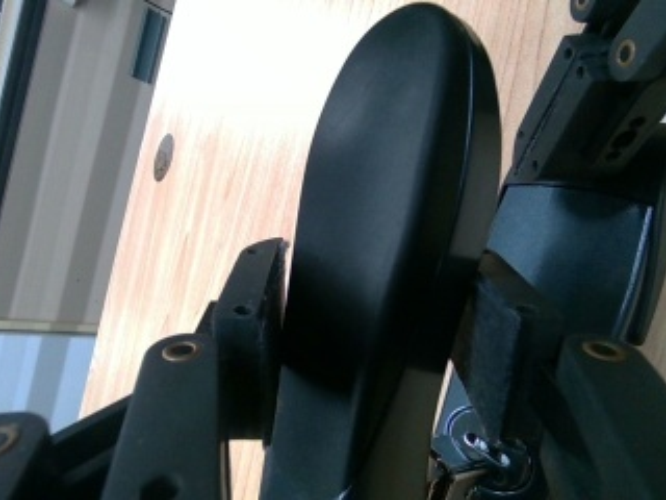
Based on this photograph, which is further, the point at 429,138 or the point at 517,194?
the point at 517,194

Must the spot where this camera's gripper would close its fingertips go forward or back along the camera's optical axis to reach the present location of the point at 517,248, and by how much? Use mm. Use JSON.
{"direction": "forward", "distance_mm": 35}

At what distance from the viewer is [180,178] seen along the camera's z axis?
1.335 feet

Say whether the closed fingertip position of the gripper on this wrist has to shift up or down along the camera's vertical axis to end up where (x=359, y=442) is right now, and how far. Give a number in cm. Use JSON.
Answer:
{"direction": "down", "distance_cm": 2.1}

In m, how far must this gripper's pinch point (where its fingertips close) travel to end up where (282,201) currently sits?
0.174

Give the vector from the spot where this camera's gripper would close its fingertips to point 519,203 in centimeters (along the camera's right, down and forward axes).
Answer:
(5.6, -2.3, 3.6)

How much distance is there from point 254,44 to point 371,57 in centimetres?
30.2

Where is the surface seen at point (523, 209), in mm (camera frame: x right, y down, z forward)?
(62, -13, 149)

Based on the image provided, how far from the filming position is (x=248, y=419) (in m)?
0.077

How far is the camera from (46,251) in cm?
128.9

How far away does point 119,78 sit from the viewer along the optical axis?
1.358 m

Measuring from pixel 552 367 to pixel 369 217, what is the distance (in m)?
0.036

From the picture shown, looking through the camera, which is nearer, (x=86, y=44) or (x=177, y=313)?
(x=177, y=313)

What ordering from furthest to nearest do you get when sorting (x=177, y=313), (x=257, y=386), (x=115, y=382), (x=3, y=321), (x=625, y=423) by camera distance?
1. (x=3, y=321)
2. (x=115, y=382)
3. (x=177, y=313)
4. (x=257, y=386)
5. (x=625, y=423)

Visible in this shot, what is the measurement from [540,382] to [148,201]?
0.455 meters

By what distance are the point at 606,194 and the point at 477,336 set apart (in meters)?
0.078

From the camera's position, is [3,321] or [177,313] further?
[3,321]

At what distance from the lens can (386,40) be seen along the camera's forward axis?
0.230 feet

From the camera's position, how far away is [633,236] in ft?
0.410

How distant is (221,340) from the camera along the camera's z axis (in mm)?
71

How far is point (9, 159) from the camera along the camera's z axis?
941 millimetres

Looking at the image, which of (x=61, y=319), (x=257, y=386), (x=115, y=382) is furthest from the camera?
(x=61, y=319)

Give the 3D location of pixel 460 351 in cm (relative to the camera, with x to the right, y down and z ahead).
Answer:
(2.5, 2.0, 9.0)

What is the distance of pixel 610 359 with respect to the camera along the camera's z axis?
0.214ft

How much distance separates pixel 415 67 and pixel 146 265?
1.373 ft

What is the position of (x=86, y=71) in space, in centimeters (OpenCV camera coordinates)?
(-72.7, -52.4, 129.5)
